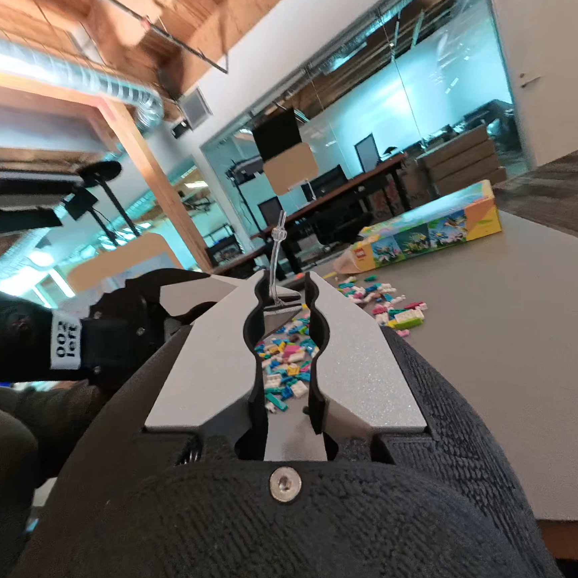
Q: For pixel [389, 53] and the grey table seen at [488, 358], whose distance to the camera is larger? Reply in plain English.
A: Pixel [389, 53], I'd say.
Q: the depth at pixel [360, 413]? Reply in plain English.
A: Looks like 0.07 m.
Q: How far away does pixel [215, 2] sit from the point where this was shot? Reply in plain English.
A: It's 3.30 m away.
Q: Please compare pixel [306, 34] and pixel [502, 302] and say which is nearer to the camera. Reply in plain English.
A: Pixel [502, 302].
